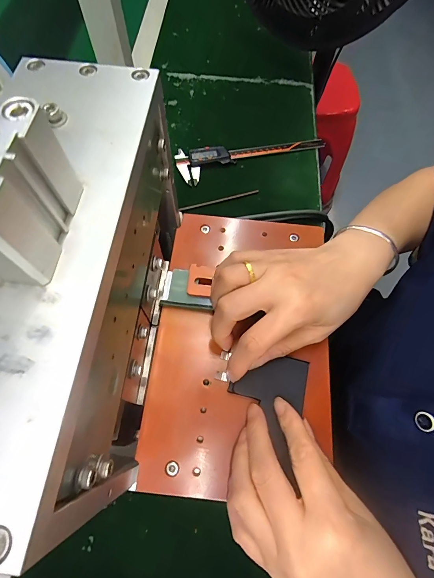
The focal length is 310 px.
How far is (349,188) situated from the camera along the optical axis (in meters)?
2.438

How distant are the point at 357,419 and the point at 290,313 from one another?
0.356 ft

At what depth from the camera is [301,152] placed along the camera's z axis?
48.3 centimetres

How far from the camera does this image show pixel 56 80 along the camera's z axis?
0.553ft

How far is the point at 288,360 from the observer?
9.66 inches

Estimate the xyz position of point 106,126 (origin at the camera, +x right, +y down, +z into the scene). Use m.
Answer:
(-0.056, -0.082, 0.157)

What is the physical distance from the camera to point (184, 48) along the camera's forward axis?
0.571 metres

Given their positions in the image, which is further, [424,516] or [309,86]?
[309,86]

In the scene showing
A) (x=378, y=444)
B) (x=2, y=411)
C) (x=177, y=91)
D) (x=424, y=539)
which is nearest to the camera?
(x=2, y=411)

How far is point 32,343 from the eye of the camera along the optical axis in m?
0.113

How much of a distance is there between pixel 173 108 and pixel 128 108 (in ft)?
1.349

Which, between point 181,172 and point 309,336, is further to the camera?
point 181,172

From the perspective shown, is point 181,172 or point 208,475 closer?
point 208,475

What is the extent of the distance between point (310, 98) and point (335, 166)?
2.298 ft

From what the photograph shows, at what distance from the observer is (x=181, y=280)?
0.263m

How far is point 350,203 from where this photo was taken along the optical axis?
8.239 feet

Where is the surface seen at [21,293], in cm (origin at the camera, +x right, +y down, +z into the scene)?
(-7.6, 0.2, 12.0)

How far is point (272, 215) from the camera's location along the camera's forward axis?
0.419 m

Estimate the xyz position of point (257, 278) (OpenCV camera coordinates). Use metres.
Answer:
(0.028, -0.008, 0.216)

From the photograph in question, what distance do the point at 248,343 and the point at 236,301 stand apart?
0.029m

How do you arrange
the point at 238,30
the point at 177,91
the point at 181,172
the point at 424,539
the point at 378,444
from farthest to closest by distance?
the point at 238,30, the point at 177,91, the point at 181,172, the point at 378,444, the point at 424,539

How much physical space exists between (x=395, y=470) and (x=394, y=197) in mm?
251

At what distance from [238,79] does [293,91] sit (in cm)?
9.9
